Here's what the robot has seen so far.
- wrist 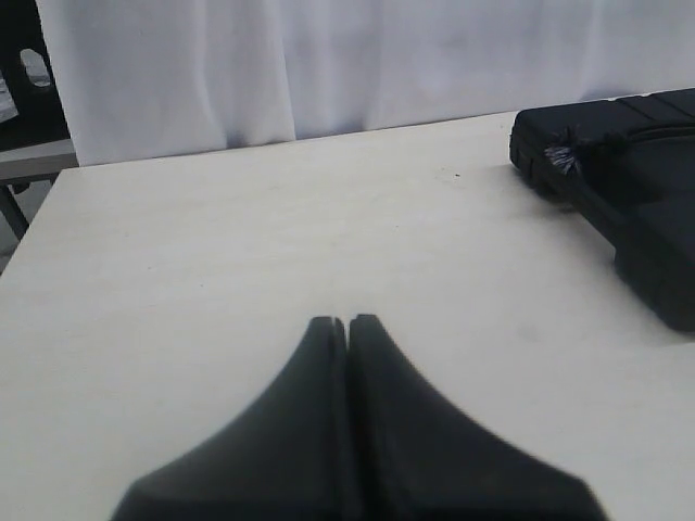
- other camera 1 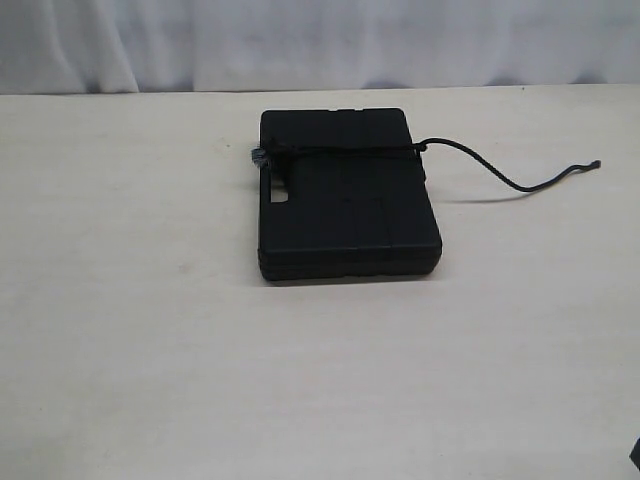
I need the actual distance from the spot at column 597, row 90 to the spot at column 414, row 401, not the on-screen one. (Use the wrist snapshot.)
~75.0 centimeters
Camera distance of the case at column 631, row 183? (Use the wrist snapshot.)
Approximately 43.0 centimeters.
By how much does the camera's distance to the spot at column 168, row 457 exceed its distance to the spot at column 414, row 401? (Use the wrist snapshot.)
Roughly 22.7 centimeters farther from the camera.
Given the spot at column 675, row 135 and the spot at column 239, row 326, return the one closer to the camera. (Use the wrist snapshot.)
It looks like the spot at column 239, row 326 is nearer.
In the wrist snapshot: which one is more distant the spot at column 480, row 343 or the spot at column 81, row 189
Looks like the spot at column 81, row 189.
